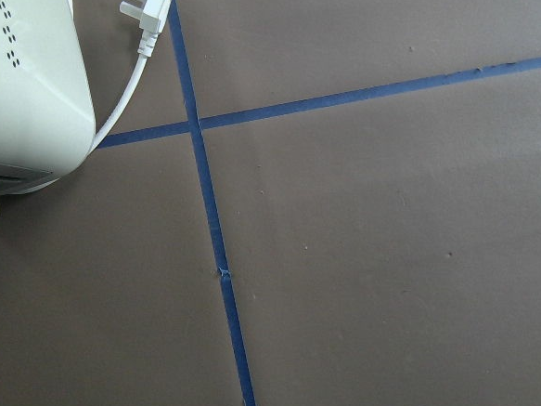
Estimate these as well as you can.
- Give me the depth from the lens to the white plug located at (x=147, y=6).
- 346 mm from the camera.
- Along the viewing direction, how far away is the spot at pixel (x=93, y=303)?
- 374 mm or so.
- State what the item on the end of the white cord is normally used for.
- Connecting a device to electrical power.
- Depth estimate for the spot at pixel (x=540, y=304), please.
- About 399 mm from the camera.
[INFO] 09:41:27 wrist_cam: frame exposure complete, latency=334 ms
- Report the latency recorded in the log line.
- The recorded latency is 334 ms.
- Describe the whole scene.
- A flat brown-grey surface is marked with strips of blue tape that cross each other. At the upper left there is part of a white, rounded device, with a white cable and plug beside it. A few small specks are scattered over the surface.
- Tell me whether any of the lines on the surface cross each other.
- Yes, two of the lines cross.
